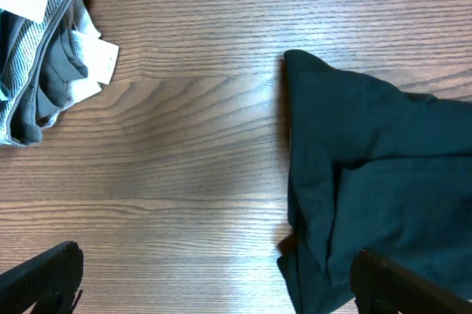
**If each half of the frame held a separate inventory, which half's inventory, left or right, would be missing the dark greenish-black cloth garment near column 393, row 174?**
left

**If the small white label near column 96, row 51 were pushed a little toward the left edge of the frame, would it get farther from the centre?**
yes

